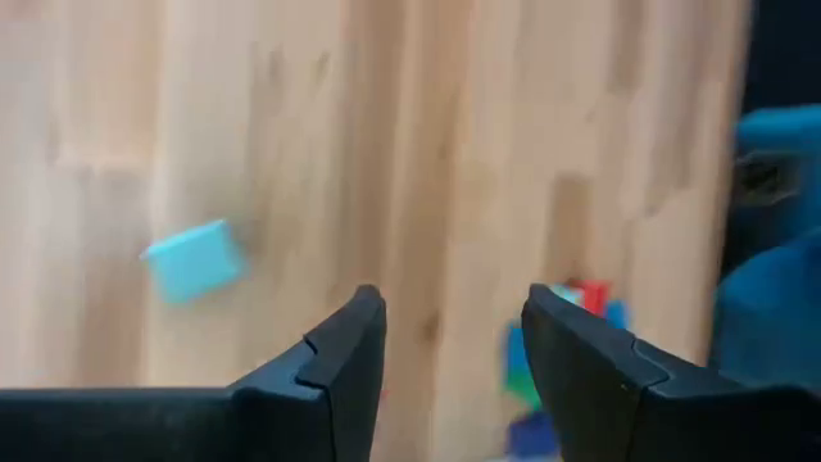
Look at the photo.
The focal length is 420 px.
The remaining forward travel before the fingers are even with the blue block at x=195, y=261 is 0.098 m.
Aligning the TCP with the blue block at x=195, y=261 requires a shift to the left.
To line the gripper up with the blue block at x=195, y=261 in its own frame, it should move 0.123 m to the left and 0.030 m down.
